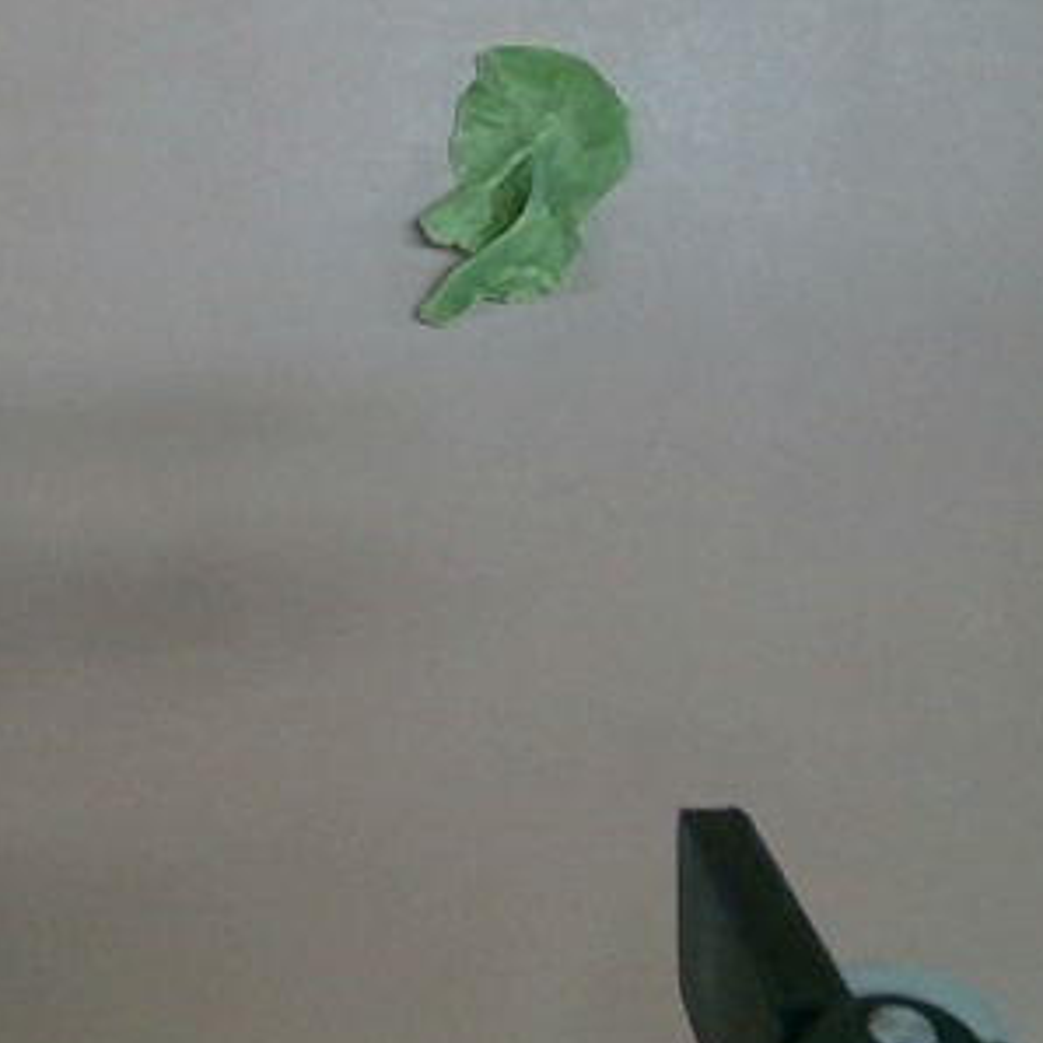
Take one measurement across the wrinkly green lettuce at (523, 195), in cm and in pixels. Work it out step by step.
True size ~ 11.7 cm
Opposite edges: (490, 299), (570, 53)
Size in pixels = sqrt((570 - 490)**2 + (299 - 53)**2) = 259 px
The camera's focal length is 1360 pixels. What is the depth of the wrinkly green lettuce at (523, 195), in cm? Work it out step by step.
Distance from the camera = focal length * true size / size in pixels = 1360 * 11.7 / 259 = 61.4 cm
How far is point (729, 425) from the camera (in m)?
0.63
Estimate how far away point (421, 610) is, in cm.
64.0
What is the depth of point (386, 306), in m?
0.63
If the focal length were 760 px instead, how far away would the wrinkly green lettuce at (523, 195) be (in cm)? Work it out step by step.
Distance from the camera = focal length * true size / size in pixels = 760 * 11.7 / 259 = 34.3 cm
